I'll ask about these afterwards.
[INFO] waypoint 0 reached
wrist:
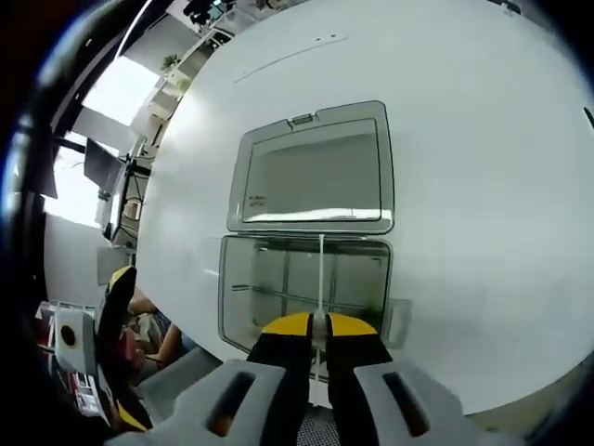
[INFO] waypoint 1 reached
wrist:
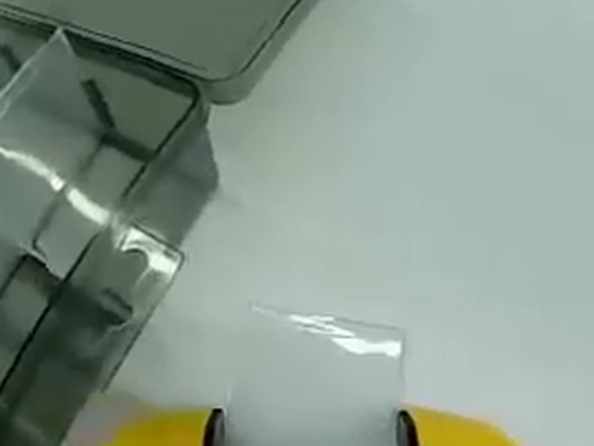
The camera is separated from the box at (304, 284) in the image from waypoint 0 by 19.1 cm.
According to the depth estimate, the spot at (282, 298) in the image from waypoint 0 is 19.9 cm from the camera.
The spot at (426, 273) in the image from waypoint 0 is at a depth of 14.4 cm.
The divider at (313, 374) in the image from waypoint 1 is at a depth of 13.0 cm.
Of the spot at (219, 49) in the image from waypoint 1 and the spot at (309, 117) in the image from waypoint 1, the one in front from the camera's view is the spot at (219, 49) in the image from waypoint 1.
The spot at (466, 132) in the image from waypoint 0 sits 14.0 cm from the camera.
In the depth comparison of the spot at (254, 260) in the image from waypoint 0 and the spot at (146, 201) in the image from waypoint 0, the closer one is the spot at (254, 260) in the image from waypoint 0.
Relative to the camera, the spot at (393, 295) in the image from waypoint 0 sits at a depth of 15.3 cm.
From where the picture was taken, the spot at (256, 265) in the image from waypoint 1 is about 14.4 cm away.
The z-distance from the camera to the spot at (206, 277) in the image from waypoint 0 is 26.4 cm.
